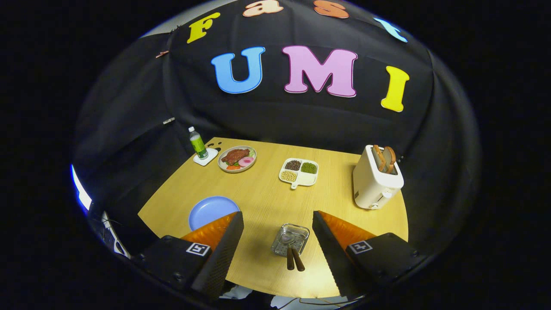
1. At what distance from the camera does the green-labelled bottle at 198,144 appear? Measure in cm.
67.4
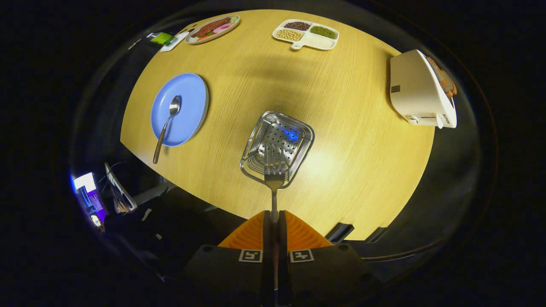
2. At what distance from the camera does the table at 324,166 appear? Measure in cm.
26.0
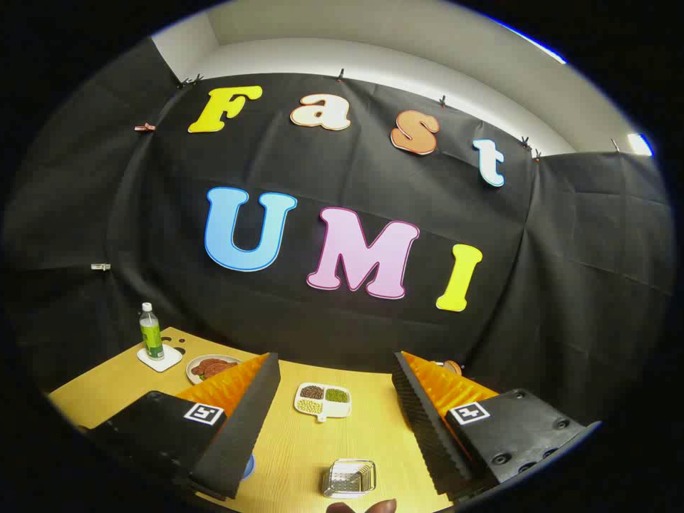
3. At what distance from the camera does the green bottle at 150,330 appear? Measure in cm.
48.8
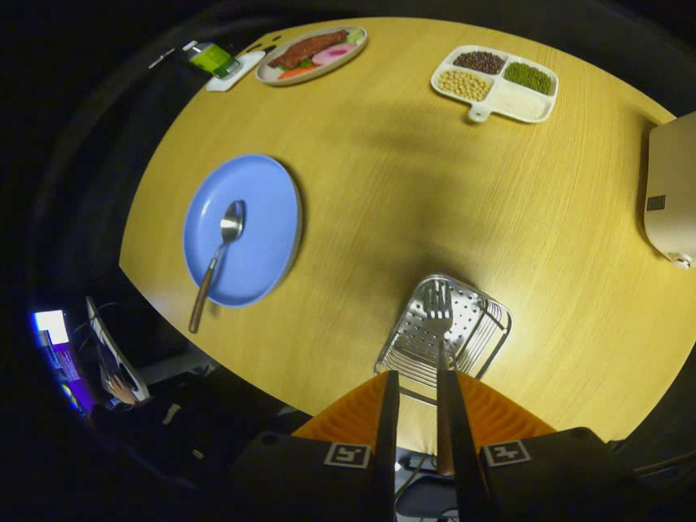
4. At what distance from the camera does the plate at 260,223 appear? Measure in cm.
32.9
